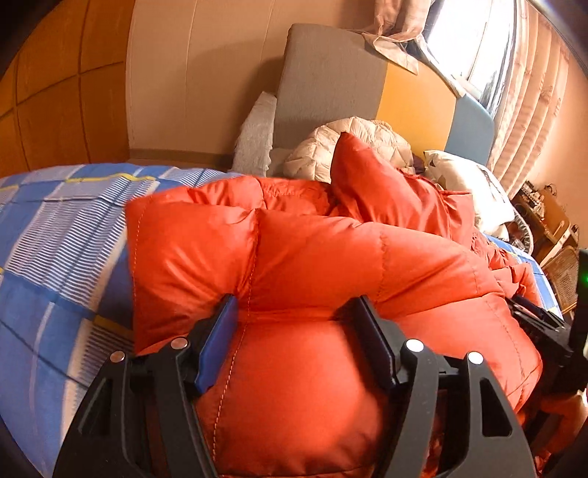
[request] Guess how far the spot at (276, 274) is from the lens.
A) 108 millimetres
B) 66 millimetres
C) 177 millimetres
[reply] A) 108 millimetres
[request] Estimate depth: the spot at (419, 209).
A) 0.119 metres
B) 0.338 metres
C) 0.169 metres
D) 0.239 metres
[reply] C) 0.169 metres
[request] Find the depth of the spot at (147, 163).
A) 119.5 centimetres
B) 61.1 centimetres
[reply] A) 119.5 centimetres
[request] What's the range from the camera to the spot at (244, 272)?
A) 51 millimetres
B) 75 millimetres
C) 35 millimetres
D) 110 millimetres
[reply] D) 110 millimetres
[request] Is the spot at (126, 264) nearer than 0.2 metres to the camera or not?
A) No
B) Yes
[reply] B) Yes
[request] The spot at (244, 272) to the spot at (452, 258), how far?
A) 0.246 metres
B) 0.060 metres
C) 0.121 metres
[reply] C) 0.121 metres
